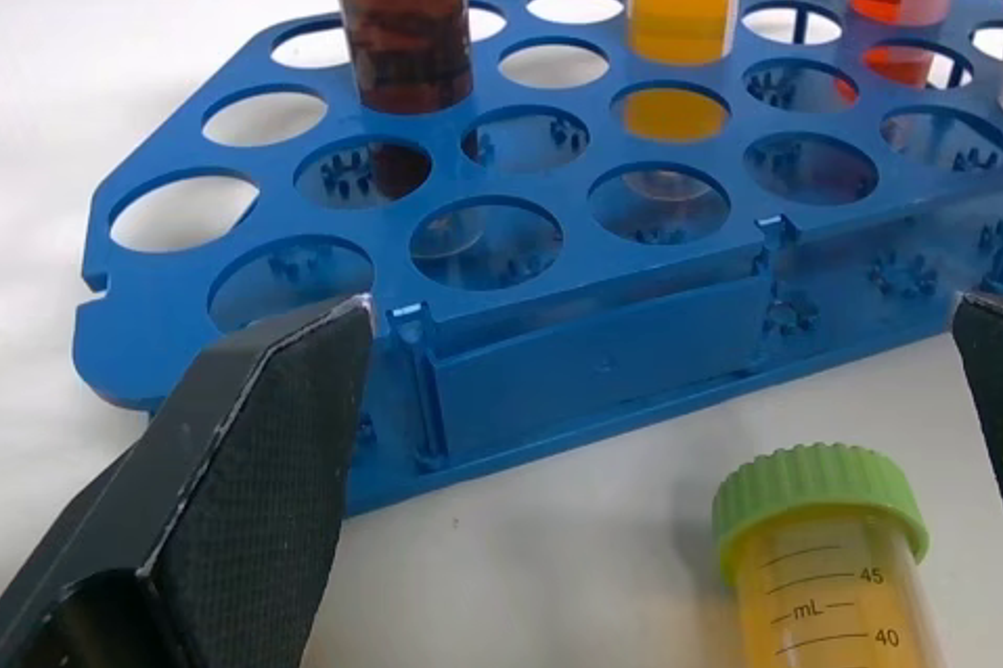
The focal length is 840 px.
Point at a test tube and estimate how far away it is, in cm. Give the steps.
Location: (817, 524)
Opposite edges: (741, 625), (919, 590)
Span in pixels = √((919 - 741)² + (625 - 590)²) = 181 px
Physical span ≈ 2.8 cm
Distance = focal length × physical span / span in pixels = 840 × 2.8 / 181 = 13.0 cm
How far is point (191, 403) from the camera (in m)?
0.070
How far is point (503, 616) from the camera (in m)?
0.142
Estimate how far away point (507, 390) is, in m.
0.154
